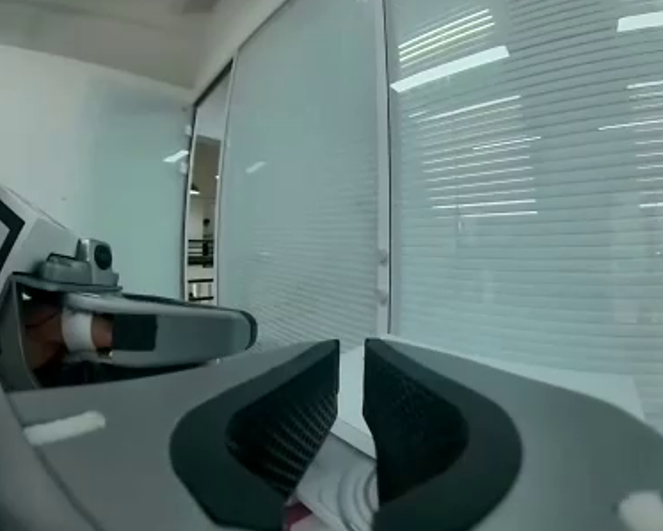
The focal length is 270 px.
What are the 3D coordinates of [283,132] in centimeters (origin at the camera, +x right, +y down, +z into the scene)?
(-21.5, -56.0, 104.4)

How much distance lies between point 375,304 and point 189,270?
97.98 inches

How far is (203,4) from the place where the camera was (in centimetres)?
201.8

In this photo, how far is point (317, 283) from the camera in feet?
2.969

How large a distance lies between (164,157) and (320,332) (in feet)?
8.129

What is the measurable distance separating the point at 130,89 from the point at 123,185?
95.9 cm

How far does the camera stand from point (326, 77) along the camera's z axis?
0.824 metres

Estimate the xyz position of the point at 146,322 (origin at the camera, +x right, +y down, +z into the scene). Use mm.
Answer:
(-91, 31, 123)

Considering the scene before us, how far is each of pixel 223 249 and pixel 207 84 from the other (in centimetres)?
161.8

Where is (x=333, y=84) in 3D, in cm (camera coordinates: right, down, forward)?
(-0.5, -62.8, 80.1)

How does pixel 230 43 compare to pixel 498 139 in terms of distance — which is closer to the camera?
pixel 498 139

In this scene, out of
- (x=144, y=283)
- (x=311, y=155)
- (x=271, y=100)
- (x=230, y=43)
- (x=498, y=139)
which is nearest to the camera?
(x=498, y=139)

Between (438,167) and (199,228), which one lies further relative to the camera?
(199,228)

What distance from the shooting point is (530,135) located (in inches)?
15.92

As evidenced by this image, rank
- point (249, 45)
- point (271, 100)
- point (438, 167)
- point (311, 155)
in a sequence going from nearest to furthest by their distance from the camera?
1. point (438, 167)
2. point (311, 155)
3. point (271, 100)
4. point (249, 45)

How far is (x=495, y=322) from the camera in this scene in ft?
1.629

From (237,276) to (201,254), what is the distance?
1510 millimetres

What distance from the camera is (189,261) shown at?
8.617 ft

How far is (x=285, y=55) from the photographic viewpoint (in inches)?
40.98

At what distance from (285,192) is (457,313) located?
2.558 feet

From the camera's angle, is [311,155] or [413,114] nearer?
[413,114]

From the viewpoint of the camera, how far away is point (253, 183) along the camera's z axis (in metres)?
1.257

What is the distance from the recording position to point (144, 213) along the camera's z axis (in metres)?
2.299
